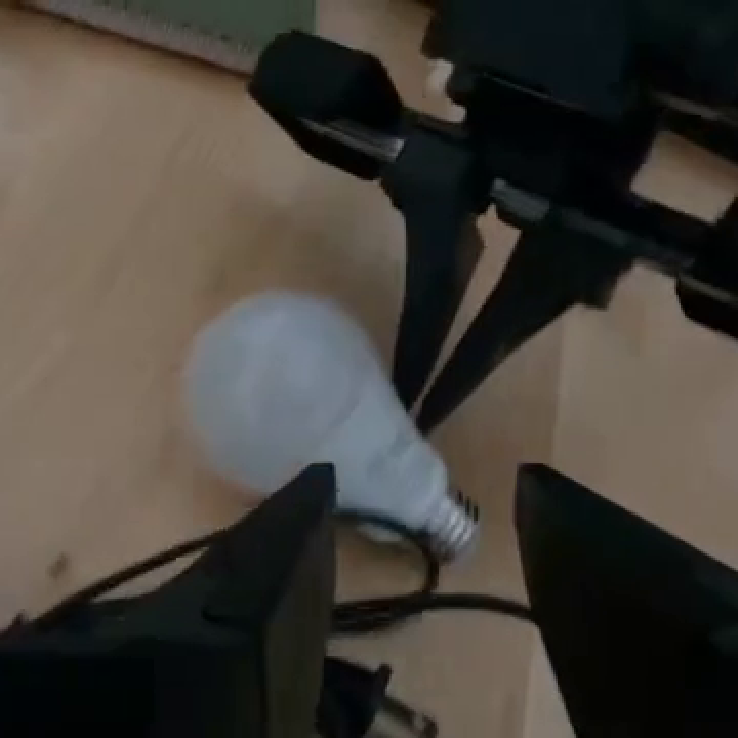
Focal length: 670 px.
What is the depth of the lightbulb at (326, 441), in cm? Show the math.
True size ≈ 5.4 cm
Edge pixels: (251, 489), (397, 397)
Size in pixels = sqrt((397 - 251)^2 + (489 - 397)^2) = 173 px
Depth = focal length * true size / size in pixels = 670 * 5.4 / 173 = 20.9 cm
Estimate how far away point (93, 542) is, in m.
0.193
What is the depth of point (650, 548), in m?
0.074
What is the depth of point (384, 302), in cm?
26.8
